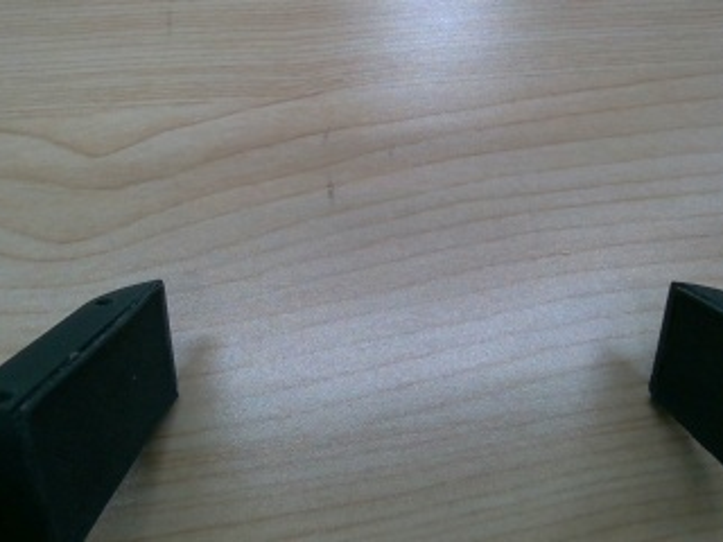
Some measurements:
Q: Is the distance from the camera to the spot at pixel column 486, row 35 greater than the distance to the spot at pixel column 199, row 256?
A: yep
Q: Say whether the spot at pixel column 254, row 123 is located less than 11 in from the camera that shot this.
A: yep
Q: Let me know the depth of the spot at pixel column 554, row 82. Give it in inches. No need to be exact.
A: 5 in
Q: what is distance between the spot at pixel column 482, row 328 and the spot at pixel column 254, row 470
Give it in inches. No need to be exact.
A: 2 in
